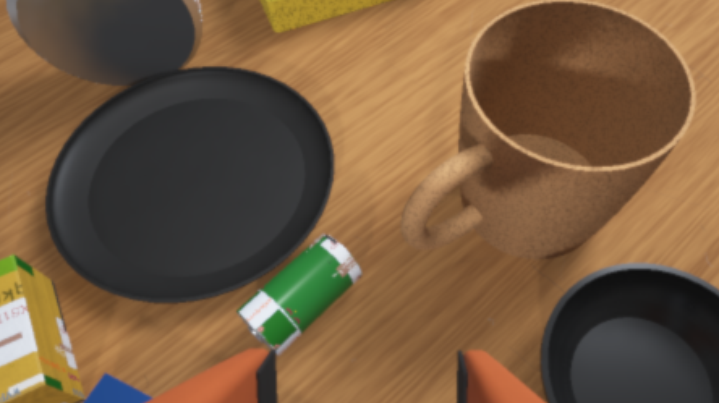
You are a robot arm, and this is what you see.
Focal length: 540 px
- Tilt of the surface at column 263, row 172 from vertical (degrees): 90
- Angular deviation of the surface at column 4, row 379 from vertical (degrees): 90
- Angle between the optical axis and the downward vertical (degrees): 32
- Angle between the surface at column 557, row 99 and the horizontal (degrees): 84
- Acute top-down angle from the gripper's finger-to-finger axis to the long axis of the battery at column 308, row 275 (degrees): 48
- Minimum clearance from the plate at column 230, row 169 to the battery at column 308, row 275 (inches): 0.2
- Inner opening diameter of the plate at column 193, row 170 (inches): 5.3
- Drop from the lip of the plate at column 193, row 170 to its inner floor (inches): 0.3
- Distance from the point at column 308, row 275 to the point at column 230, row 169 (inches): 3.5
